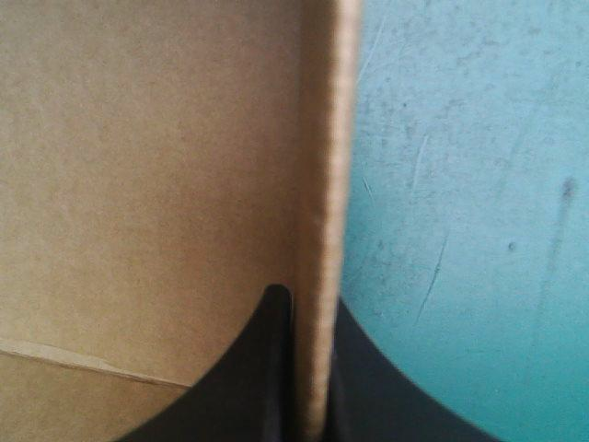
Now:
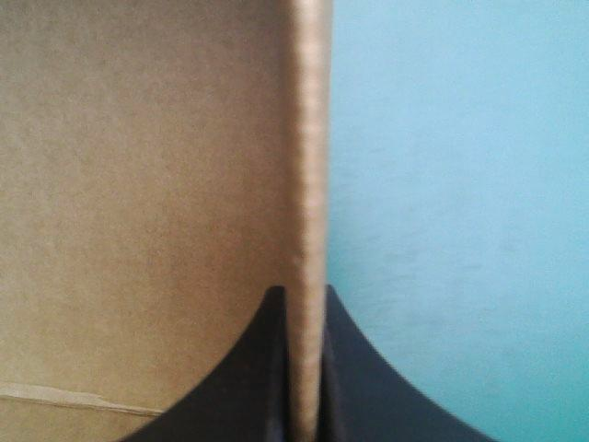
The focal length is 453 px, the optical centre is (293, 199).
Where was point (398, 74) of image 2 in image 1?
out of view
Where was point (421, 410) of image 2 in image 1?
on the gripper
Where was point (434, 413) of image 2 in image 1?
on the gripper
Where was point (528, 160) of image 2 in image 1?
out of view
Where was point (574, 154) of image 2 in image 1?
out of view
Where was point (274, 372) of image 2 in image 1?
on the gripper
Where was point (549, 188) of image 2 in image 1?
out of view
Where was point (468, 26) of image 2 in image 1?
out of view
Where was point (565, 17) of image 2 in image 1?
out of view
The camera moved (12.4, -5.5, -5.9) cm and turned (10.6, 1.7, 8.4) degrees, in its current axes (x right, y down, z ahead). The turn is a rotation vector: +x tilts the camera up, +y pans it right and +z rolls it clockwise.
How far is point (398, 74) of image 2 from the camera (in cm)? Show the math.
Same point in image 1: out of view, so can't triangulate
Estimated depth: about 28.6 cm
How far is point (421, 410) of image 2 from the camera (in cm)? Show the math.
Same point in image 1: it moves with the camera, so can't triangulate
Estimated depth: about 6.7 cm
